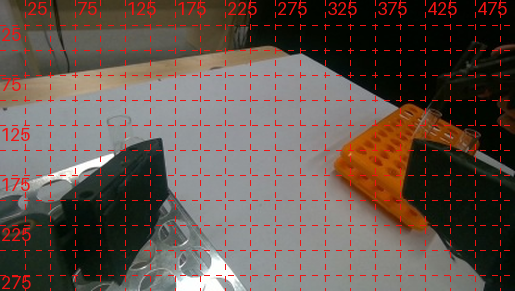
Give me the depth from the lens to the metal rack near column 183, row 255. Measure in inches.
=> The picture puts the metal rack near column 183, row 255 at a depth of 6.1 inches.
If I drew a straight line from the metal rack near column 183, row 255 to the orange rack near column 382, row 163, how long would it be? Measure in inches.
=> Between the metal rack near column 183, row 255 and the orange rack near column 382, row 163, the distance is 9.9 inches.
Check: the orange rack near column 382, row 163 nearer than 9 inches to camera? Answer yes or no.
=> No.
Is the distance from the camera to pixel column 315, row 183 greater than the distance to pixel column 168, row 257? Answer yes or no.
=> Yes.
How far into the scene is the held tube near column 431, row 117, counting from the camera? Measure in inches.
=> In this image, the depth of the held tube near column 431, row 117 is roughly 11.7 inches.
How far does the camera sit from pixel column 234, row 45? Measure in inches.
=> Pixel column 234, row 45 has a depth from the camera of 72.1 inches.
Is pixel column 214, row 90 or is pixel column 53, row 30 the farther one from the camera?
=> Checking pixel column 214, row 90 against pixel column 53, row 30, the farther from the camera turns out to be pixel column 53, row 30.
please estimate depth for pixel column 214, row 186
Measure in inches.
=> The range from the camera to pixel column 214, row 186 is 11.5 inches.
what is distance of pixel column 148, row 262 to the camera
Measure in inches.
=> Judging by eye, pixel column 148, row 262 is 5.8 inches from the camera.
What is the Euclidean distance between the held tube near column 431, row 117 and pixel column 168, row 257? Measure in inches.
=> The actual distance between the held tube near column 431, row 117 and pixel column 168, row 257 is close to 12.0 inches.
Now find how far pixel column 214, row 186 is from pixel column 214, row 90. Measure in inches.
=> distance from pixel column 214, row 90 to pixel column 214, row 186 is roughly 8.4 inches
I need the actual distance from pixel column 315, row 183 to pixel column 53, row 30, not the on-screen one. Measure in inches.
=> The estimated distance from pixel column 53, row 30 to pixel column 315, row 183 is 59.4 inches.
